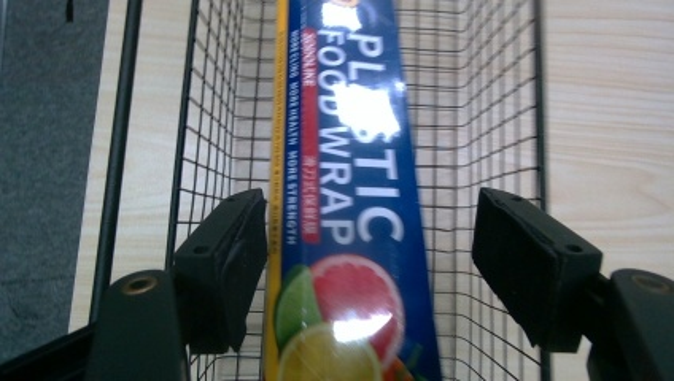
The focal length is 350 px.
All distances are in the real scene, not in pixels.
Q1. I want to know how far the spot at pixel (124, 76) is from the spot at pixel (515, 332).
A1. It comes to 238 mm.

Q2. distance camera the spot at pixel (124, 76)
A2. Somewhere near 91 mm.

Q3. Find the distance between the spot at pixel (515, 332) and the camera.
A3. 212 mm from the camera.

Q4. So how far is the spot at pixel (442, 294) from the spot at pixel (30, 99)?
A4. Close to 1035 mm.

Q5. Please give distance of the spot at pixel (53, 57) from the spot at pixel (78, 261).
A5. Just about 897 mm.

Q6. please estimate depth for the spot at pixel (180, 229)
A6. That's 206 mm.

Q7. Which one is more distant from the lens: the spot at pixel (78, 261) or the spot at pixel (30, 99)?
A7. Looks like the spot at pixel (30, 99).

